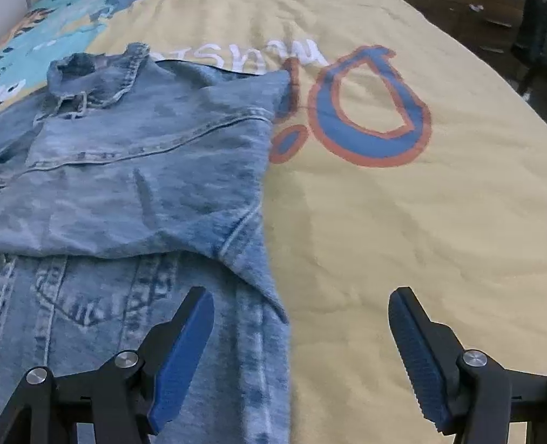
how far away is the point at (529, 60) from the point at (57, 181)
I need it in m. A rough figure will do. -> 1.65 m
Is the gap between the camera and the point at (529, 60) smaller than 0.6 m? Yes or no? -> No
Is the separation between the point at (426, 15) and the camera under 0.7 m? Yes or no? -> No
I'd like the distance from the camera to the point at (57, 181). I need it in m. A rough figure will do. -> 0.27 m
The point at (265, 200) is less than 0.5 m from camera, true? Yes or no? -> Yes
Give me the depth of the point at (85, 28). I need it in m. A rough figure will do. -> 0.61 m
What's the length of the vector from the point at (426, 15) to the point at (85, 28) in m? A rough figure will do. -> 1.35 m
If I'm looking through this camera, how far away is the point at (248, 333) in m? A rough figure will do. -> 0.18 m
